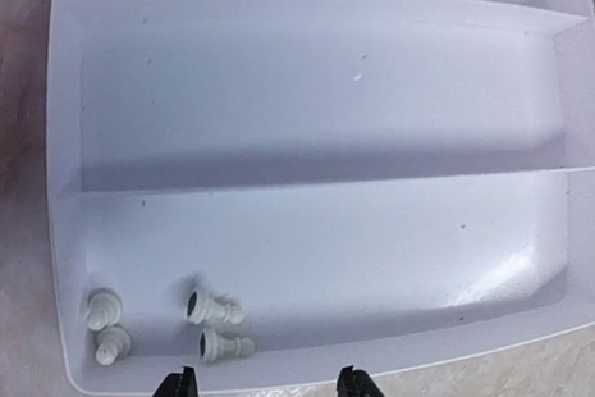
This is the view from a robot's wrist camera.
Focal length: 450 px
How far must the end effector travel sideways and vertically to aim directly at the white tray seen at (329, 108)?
Right by 31 millimeters / up by 21 millimeters
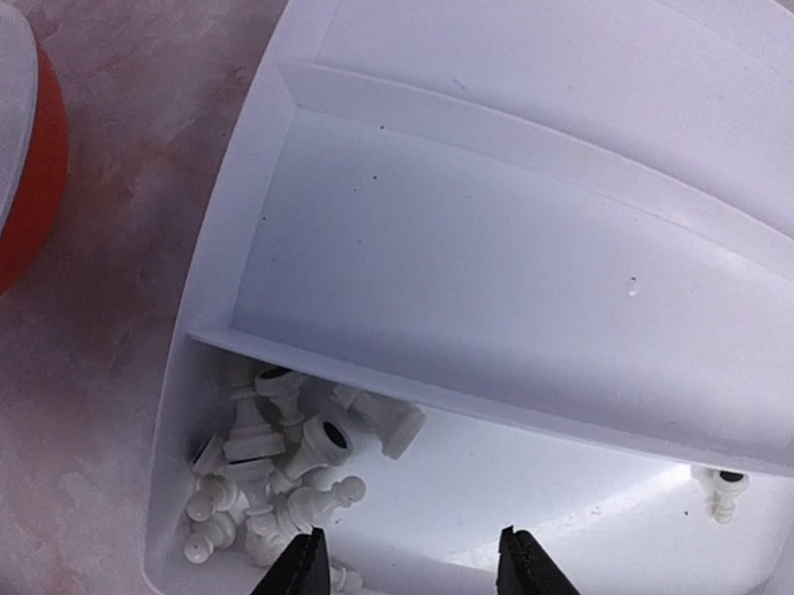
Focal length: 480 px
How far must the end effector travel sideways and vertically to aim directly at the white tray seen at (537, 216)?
Right by 43 millimeters / up by 51 millimeters
